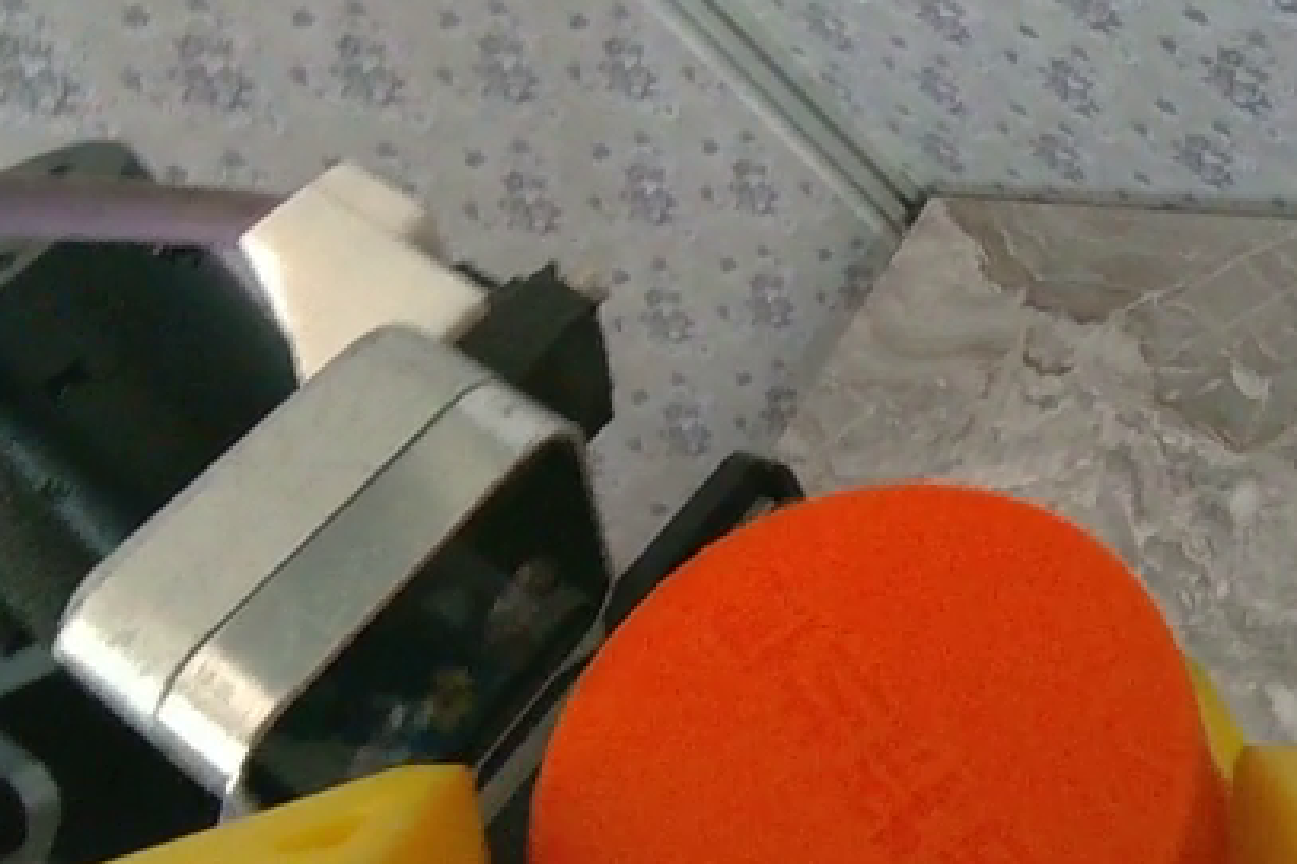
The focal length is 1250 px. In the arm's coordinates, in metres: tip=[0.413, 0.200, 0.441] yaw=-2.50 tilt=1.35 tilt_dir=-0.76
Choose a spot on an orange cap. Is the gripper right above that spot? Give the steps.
Orange cap: at (881, 808)
Going straight down, the gripper lands at: (853, 817)
Offset right in the image ≈ 0.008 m
Offset up in the image ≈ -0.005 m
Image right, in the arm's axes = (cos(yaw), sin(yaw)) = (cos(-2.50), sin(-2.50)) = (-0.801, -0.598)
Image up, in the arm's axes = (-sin(yaw), cos(yaw)) = (0.598, -0.801)
Move = offset right × image right + offset up × image up = 0.008 × (-0.801, -0.598) + (-0.005) × (0.598, -0.801) = (-0.009, -0.001) m
Goal = tip + move = (0.413, 0.200) + (-0.009, -0.001) = (0.404, 0.199) m
Distance to move = √((-0.009)² + (-0.001)²) = 0.009 m
Lined up (within 0.02 m)? 0.009 < 0.02, so yes
